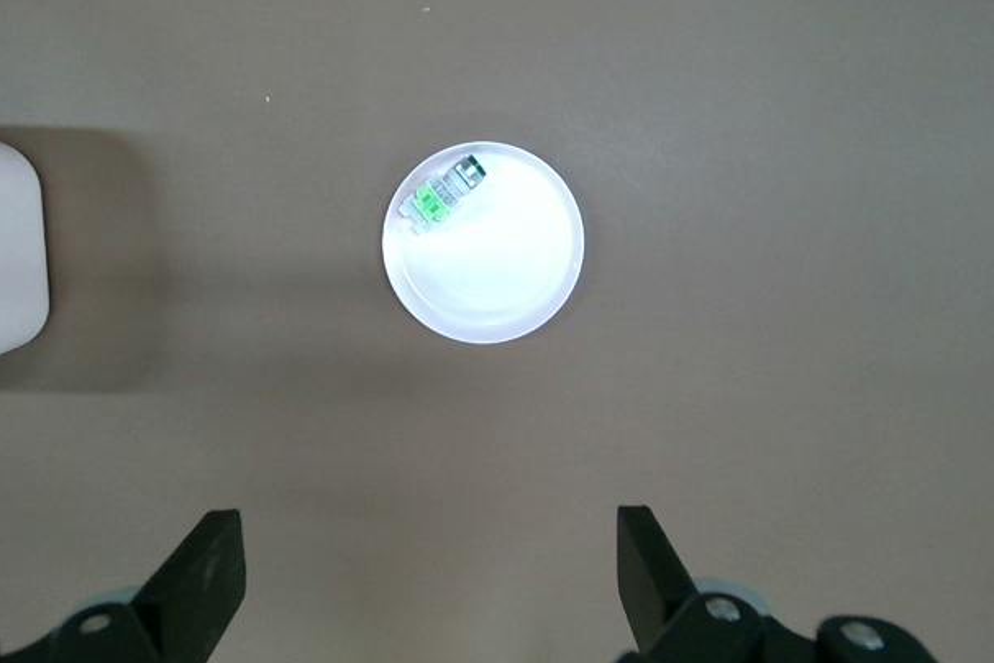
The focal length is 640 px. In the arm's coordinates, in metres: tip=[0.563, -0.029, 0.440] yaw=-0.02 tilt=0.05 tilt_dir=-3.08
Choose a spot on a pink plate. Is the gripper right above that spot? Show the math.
Pink plate: pixel (510, 296)
Spot straight below the gripper: (480, 295)
Error right in the picture ≈ 0.028 m
Error up in the picture ≈ 0.000 m
Picture right, in the arm's axes = (cos(yaw), sin(yaw)) = (cos(-0.02), sin(-0.02)) = (1.000, -0.020)
Picture up, in the arm's axes = (-sin(yaw), cos(yaw)) = (0.020, 1.000)
Move = error right × picture right + error up × picture up = 0.028 × (1.000, -0.020) + 0.000 × (0.020, 1.000) = (0.028, -0.001) m
New position = tip + move = (0.563, -0.029) + (0.028, -0.001) = (0.591, -0.030) m
Distance to move = √(0.028² + (-0.001)²) = 0.028 m
Lined up (within 0.02 m)? 0.028 ≥ 0.02, so no
